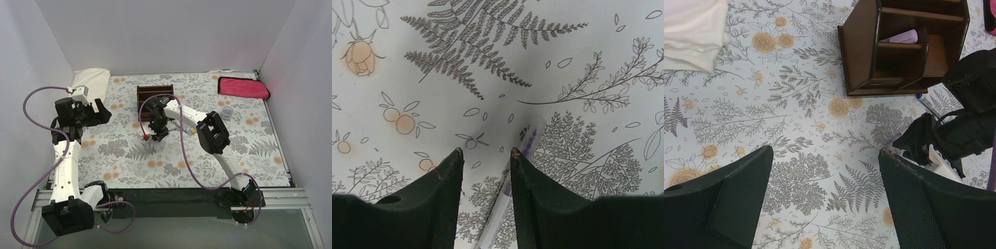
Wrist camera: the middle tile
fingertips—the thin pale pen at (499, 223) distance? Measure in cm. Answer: 6.3 centimeters
